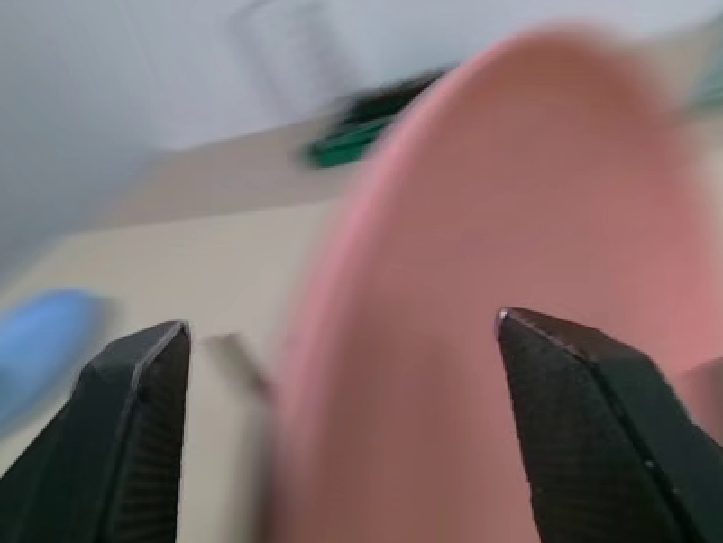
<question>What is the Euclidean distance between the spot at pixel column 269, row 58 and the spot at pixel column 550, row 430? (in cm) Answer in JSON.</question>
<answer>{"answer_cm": 76.0}</answer>
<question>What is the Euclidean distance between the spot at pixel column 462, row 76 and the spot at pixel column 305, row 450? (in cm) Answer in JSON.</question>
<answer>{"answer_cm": 6.4}</answer>
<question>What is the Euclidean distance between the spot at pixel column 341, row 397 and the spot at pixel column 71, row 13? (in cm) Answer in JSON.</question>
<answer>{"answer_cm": 91.8}</answer>
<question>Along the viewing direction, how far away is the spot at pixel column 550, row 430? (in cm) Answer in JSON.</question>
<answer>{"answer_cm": 8.6}</answer>
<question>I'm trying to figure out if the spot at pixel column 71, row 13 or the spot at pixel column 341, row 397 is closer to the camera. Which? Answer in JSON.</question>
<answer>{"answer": "spot at pixel column 341, row 397"}</answer>
